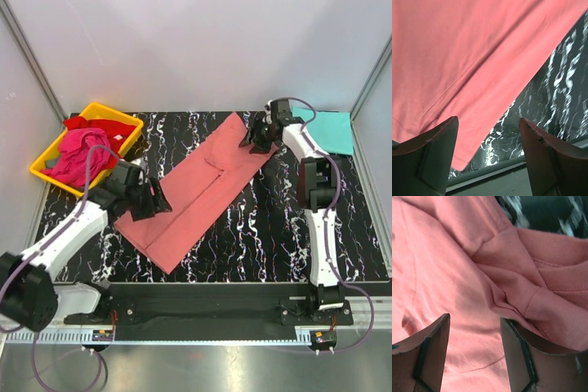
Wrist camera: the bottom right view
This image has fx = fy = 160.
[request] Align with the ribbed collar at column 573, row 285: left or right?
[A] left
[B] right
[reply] [B]
